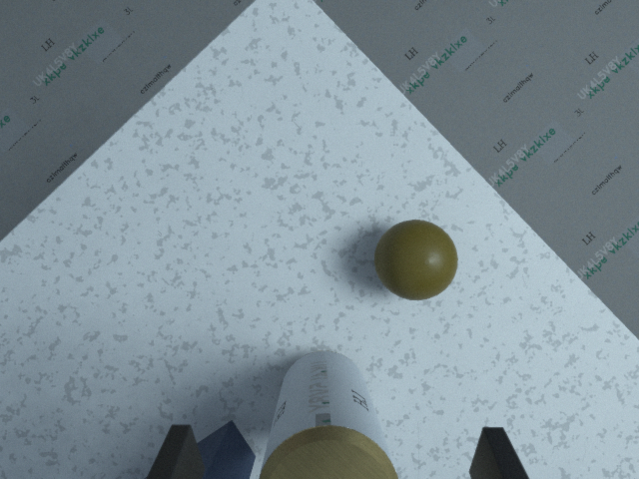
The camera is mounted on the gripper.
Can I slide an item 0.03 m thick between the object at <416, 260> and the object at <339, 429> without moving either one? Yes.
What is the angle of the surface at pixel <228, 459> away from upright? 0°.
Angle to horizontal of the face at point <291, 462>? 0°.
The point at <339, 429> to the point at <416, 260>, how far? 0.11 m.
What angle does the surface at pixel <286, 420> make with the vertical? 0°.
